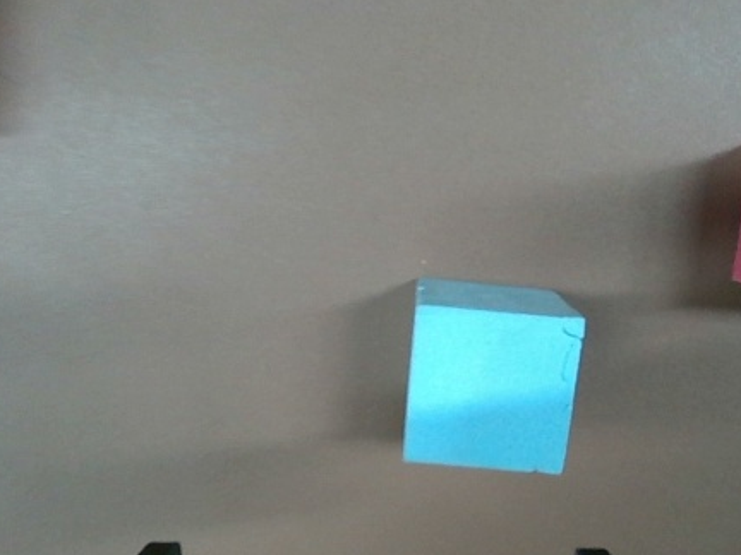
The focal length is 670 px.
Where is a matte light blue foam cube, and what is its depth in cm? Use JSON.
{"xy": [496, 348], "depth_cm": 23.4}
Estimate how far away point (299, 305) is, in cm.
29.3
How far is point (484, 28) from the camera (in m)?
0.268
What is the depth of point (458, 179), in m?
0.281
